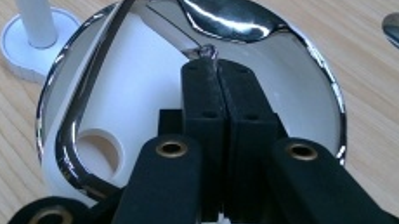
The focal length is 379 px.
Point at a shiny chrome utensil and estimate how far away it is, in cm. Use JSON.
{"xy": [224, 18], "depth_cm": 15.2}
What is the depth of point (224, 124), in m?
0.082
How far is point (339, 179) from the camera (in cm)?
6.4
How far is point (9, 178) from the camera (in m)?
0.226
